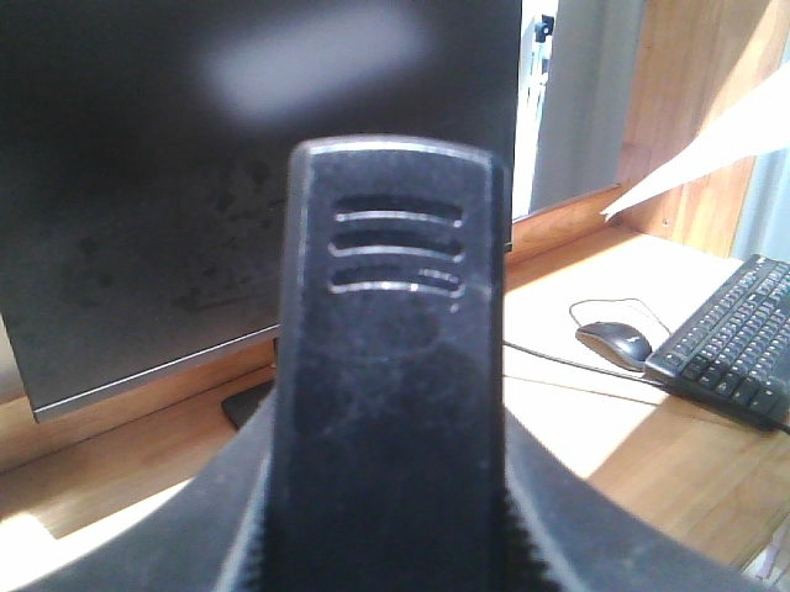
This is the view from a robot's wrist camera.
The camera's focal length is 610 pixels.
What does the black mouse at column 614, row 342 measure lengthwise? Tell me briefly.
Answer:
Around 3.6 in long.
Which of the black stapler at column 395, row 310 and the keyboard at column 731, row 347 is at the greater distance from the camera? Answer in a sentence.
Answer:
The keyboard is further.
Estimate the true distance between the keyboard at column 731, row 347 and the black mouse at column 614, row 342. Tell me briefly.
Answer:
Roughly 5.4 in.
